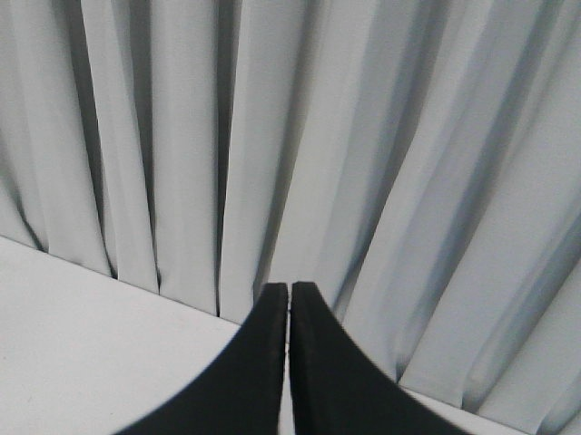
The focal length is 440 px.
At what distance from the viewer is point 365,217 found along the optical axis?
22.82 inches

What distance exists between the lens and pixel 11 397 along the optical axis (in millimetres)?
611

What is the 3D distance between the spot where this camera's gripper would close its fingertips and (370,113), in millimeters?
405

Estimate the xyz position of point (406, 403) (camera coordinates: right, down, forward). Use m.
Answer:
(0.016, 0.028, 0.065)

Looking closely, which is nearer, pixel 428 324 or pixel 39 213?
pixel 428 324

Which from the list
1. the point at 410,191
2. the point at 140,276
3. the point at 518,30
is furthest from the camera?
the point at 140,276

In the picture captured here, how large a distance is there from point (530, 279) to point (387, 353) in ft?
0.842

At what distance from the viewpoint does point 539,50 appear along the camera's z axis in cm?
43.1

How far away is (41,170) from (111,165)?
15.1 centimetres

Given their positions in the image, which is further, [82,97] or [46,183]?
[46,183]

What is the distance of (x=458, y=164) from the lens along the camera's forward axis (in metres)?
0.501

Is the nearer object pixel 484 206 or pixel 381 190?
pixel 484 206

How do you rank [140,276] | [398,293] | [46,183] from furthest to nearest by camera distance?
[140,276]
[46,183]
[398,293]

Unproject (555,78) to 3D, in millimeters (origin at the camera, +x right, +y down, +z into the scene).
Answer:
(243, -121, 416)

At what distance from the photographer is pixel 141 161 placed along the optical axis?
647 mm

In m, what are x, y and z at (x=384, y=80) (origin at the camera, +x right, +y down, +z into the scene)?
(0.095, -0.135, 0.469)

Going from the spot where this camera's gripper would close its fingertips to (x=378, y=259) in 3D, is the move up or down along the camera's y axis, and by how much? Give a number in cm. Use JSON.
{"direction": "down", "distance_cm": 3.6}

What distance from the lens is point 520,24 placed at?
1.364 ft

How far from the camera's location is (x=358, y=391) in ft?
0.223

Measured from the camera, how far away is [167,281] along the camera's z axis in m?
0.787

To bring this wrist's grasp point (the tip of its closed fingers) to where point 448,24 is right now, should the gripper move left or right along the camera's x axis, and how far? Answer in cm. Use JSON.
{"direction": "right", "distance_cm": 14.8}

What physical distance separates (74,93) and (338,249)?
434mm

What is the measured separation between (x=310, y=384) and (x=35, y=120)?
71.7cm

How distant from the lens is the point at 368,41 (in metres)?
0.437

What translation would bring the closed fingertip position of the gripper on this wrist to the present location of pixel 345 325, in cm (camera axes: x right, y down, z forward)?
(7.9, 15.1, 57.3)

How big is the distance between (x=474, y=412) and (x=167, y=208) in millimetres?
570

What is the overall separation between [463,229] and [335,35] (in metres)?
0.283
